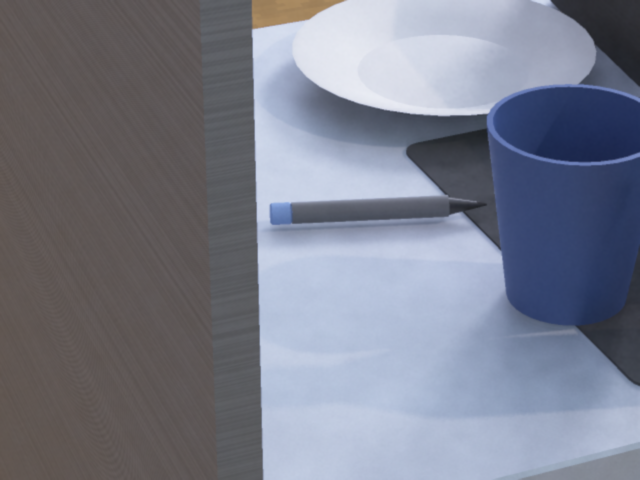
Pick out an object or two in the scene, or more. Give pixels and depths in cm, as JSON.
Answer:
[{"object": "cup", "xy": [565, 204], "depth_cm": 99.7}]

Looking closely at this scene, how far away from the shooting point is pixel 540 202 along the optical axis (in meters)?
1.001

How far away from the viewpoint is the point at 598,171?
98.4cm

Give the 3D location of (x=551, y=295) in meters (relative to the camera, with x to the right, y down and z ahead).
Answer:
(0.115, 0.027, 1.032)

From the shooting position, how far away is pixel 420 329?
3.423 feet

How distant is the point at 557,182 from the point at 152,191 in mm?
220

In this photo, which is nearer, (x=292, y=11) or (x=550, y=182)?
(x=550, y=182)

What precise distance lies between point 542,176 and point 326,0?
7.529 ft

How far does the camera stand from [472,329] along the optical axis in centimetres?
104.3

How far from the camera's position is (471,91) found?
126.4cm

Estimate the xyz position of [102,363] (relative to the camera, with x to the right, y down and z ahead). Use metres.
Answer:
(-0.107, 0.061, 1.023)

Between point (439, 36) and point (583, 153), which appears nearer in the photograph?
point (583, 153)

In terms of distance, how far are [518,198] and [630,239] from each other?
6.1cm

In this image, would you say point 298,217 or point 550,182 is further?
point 298,217

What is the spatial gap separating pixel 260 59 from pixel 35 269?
10.00 inches

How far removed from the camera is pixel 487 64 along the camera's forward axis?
1.297 meters

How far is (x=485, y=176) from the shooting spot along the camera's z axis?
117.8 centimetres

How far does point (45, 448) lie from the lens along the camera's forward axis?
1.211 metres
